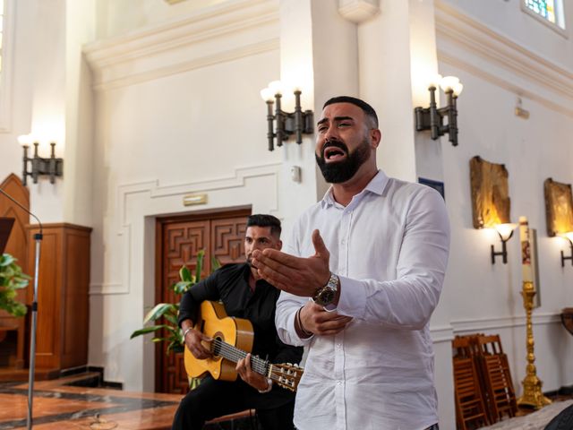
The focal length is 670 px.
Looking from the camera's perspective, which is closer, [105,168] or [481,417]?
[481,417]

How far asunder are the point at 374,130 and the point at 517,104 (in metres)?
6.59

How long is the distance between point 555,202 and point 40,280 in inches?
251

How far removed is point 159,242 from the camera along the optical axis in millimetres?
7941

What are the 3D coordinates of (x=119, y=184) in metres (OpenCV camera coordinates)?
(-2.02, -0.36, 8.15)

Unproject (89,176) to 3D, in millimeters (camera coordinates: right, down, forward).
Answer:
(-2445, -471, 8336)

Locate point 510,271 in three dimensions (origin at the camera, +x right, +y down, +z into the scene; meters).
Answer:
(2.51, 0.64, 7.54)

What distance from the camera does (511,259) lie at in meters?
7.56

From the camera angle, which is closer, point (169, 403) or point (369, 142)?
point (369, 142)

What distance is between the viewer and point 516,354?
24.2ft

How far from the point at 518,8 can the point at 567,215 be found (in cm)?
268

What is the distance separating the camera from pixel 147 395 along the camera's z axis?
6461 millimetres

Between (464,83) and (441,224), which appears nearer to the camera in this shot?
(441,224)

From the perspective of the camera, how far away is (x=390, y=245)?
1852mm

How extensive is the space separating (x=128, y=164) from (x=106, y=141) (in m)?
0.50

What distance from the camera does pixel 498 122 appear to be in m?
7.67

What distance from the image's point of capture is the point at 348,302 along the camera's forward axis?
5.24ft

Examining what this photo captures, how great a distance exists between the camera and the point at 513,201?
25.3 ft

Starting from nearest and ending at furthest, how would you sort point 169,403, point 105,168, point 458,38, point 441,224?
1. point 441,224
2. point 169,403
3. point 458,38
4. point 105,168

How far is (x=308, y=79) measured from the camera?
588 centimetres

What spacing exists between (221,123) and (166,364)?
2.83 metres

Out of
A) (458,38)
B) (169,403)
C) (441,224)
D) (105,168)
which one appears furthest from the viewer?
(105,168)

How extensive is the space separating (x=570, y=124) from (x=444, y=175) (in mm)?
3542
